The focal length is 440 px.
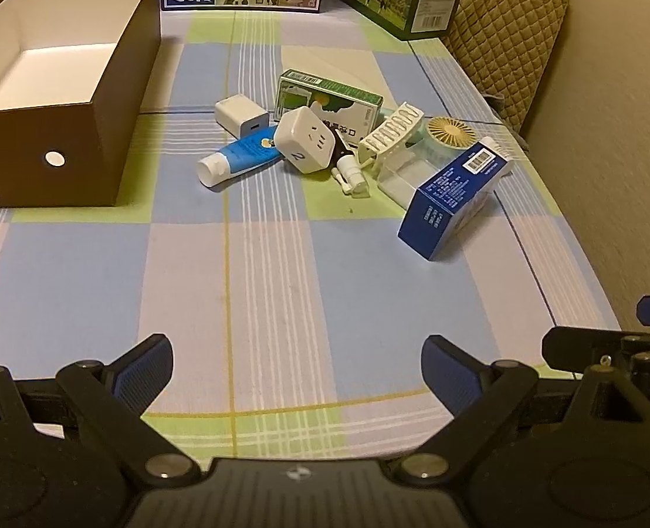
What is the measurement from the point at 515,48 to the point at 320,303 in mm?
874

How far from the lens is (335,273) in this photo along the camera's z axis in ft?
1.19

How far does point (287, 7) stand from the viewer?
0.63m

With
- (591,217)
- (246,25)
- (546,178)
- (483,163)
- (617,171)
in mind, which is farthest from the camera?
(546,178)

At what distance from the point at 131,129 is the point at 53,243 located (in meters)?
0.15

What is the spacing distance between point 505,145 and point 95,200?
0.49 meters

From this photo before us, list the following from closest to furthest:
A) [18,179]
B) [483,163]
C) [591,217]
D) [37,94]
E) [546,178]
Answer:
[18,179]
[483,163]
[37,94]
[591,217]
[546,178]

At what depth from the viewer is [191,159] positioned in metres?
0.41

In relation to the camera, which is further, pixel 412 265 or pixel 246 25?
pixel 246 25

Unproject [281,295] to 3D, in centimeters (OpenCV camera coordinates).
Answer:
(-3.4, 2.5, 34.1)

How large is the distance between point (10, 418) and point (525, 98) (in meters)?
1.17

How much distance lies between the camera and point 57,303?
29.7cm

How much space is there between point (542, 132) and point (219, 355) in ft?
3.46

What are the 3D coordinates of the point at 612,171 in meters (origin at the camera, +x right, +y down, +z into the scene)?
(0.652, -0.197, 0.820)

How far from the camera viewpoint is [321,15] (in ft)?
2.14

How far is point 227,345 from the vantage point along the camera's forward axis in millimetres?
309

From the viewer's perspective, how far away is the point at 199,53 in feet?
1.73

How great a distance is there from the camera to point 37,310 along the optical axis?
0.29 metres

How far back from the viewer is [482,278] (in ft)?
1.27

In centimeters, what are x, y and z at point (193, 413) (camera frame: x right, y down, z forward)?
(-8.7, 10.2, 27.6)

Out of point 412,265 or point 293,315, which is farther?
point 412,265

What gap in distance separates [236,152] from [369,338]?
21.1cm
